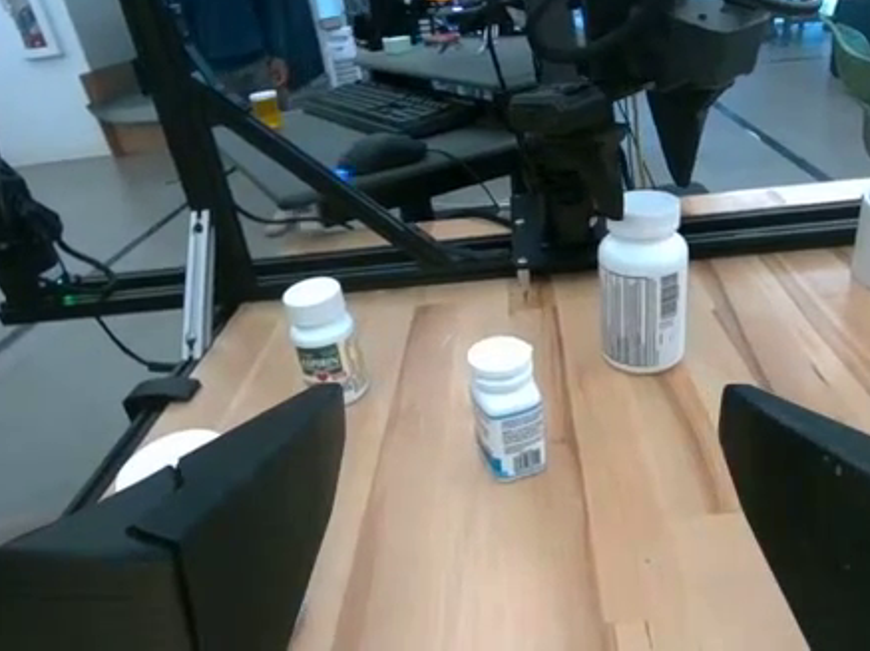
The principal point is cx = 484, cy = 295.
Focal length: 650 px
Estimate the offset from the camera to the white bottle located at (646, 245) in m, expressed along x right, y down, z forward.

[0.118, -0.036, 0.457]

